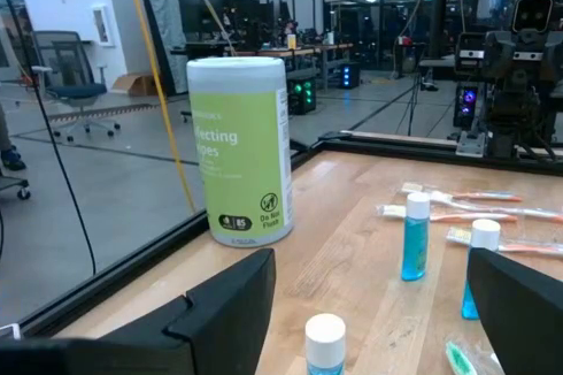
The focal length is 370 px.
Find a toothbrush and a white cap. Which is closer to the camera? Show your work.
Toothbrush: at (462, 366), depth ≈ 27.7 cm
White cap: at (324, 326), depth ≈ 20.6 cm
Depths: 20.6 < 27.7
Closer to the camera: white cap
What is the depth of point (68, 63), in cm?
425.0
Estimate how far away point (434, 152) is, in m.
0.754
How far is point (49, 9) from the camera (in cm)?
491.0
